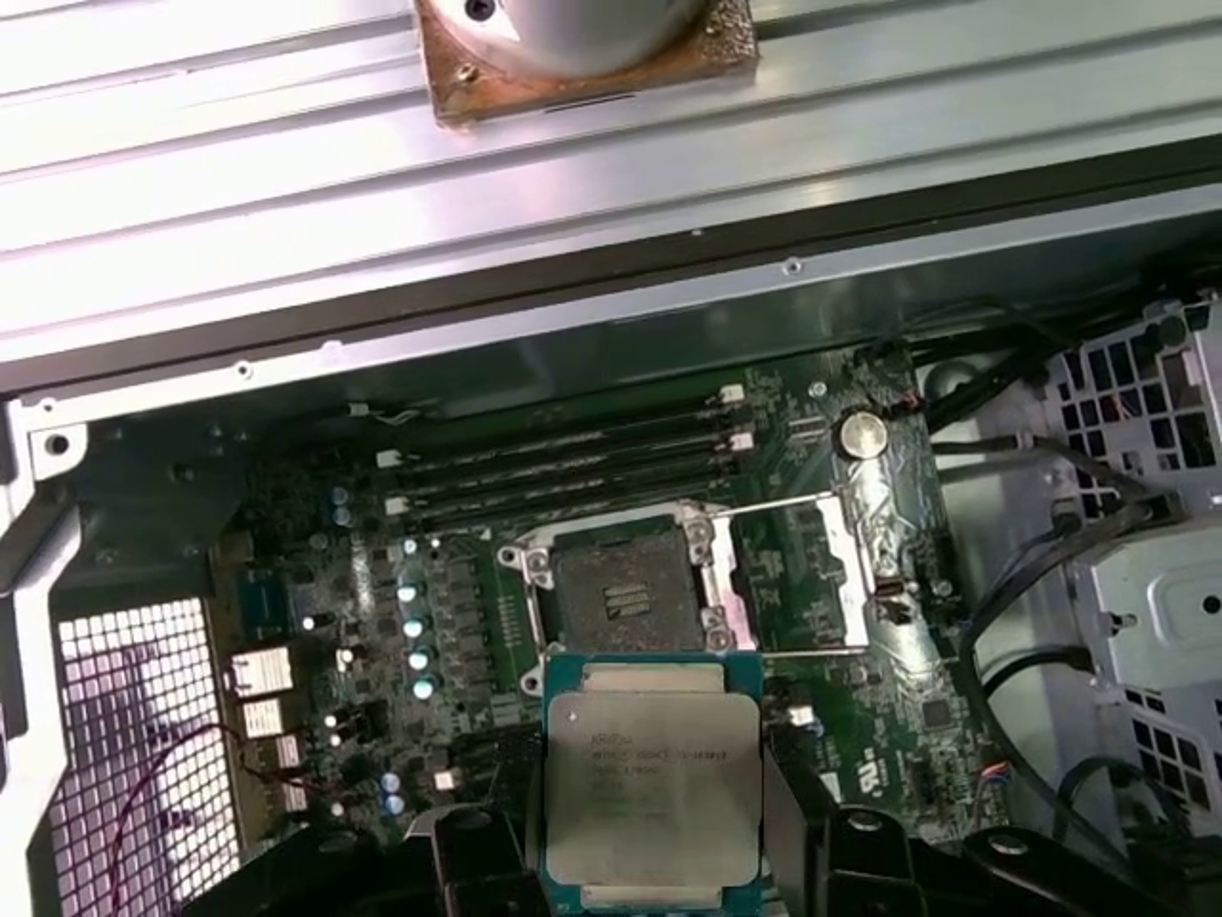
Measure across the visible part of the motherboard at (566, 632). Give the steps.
Physical span ≈ 30.0 cm
Edges: (241, 669), (960, 588)
Apparent span = √((960 - 241)² + (669 - 588)²) = 724 px
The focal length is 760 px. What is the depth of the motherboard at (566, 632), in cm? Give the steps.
Distance = focal length · physical span / apparent span = 760 · 30.0 / 724 = 31.5 cm
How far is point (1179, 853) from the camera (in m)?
0.257
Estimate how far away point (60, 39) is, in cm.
37.1
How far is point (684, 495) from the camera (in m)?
0.329
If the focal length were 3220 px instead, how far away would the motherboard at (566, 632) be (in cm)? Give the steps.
Distance = focal length · physical span / apparent span = 3220 · 30.0 / 724 = 133.4 cm
